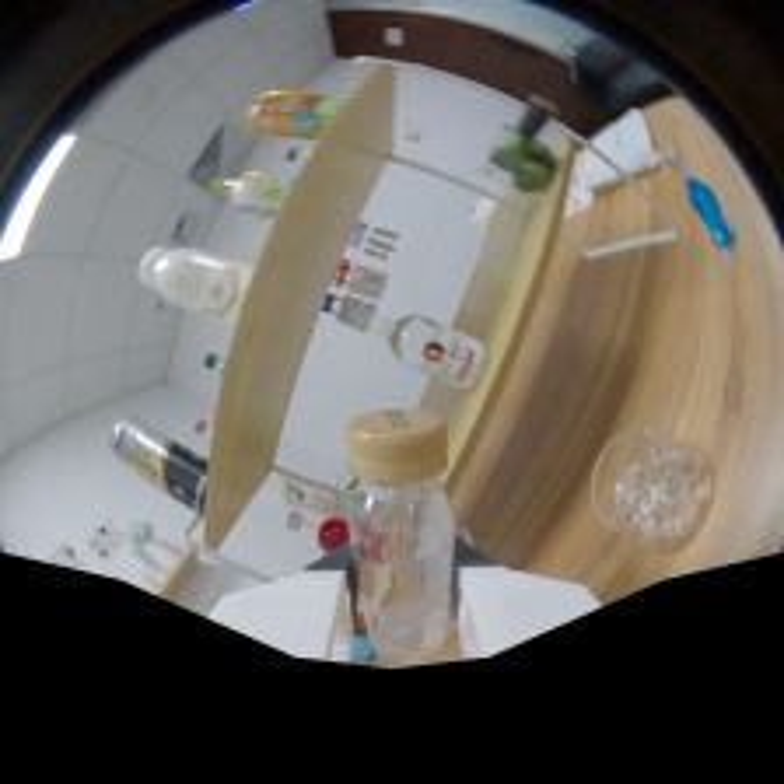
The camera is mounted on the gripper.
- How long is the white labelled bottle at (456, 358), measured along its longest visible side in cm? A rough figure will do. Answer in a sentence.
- Measured along its longest side, the white labelled bottle at (456, 358) is about 8 cm.
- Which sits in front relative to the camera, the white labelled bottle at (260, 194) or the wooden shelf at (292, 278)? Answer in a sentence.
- Of the white labelled bottle at (260, 194) and the wooden shelf at (292, 278), nearest the camera position is the white labelled bottle.
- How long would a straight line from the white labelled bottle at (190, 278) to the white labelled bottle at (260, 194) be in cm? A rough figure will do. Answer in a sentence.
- From the white labelled bottle at (190, 278) to the white labelled bottle at (260, 194) it is 8 cm.
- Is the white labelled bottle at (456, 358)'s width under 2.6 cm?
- No.
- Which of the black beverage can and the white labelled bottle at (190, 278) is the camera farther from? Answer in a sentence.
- Checking the black beverage can against the white labelled bottle at (190, 278), the farther from the camera turns out to be the black beverage can.
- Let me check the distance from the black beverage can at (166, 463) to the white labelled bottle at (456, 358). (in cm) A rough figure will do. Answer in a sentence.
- The Euclidean distance from the black beverage can at (166, 463) to the white labelled bottle at (456, 358) measures 27 cm.
